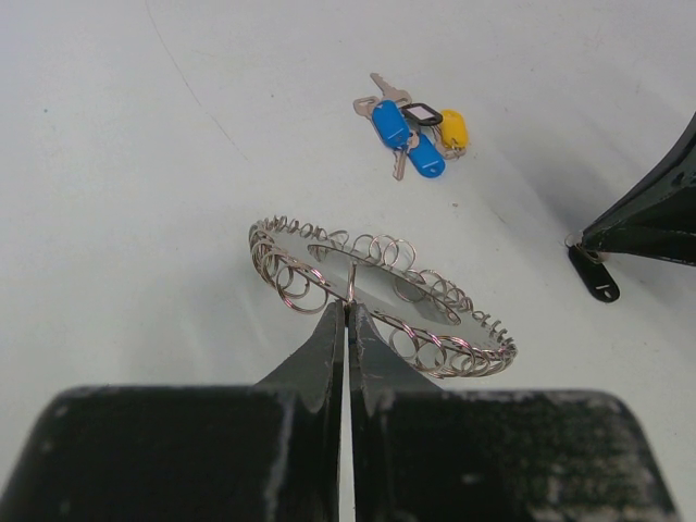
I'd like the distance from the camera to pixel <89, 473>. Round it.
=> Close to 3 centimetres.
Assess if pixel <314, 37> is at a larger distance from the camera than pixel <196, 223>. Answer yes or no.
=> yes
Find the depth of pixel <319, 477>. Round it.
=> It's about 6 centimetres away.
